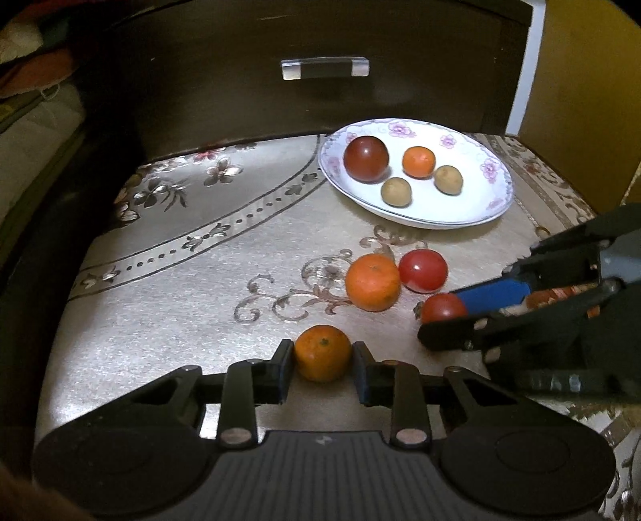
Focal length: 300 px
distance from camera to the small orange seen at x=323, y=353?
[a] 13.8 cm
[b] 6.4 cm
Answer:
[a] 13.8 cm
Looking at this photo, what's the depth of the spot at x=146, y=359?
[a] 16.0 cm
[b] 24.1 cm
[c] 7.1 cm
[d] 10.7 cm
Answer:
[a] 16.0 cm
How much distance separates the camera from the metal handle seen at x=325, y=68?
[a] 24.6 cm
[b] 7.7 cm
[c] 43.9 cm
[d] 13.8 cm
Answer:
[a] 24.6 cm
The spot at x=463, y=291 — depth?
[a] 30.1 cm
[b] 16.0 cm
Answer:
[b] 16.0 cm
